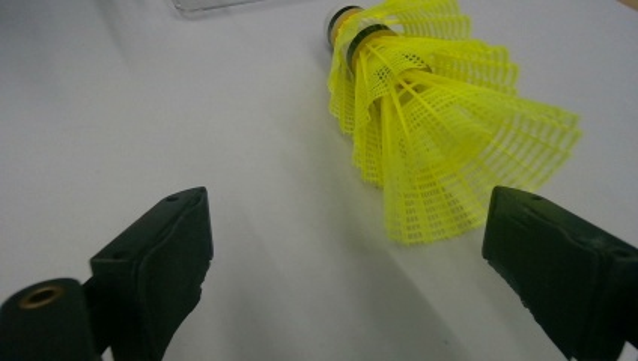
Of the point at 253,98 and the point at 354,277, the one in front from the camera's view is the point at 354,277.
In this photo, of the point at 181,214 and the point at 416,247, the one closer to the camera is the point at 181,214.
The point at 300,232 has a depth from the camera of 127mm.
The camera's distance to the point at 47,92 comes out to 153mm.
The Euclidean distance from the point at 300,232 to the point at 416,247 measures 46mm.
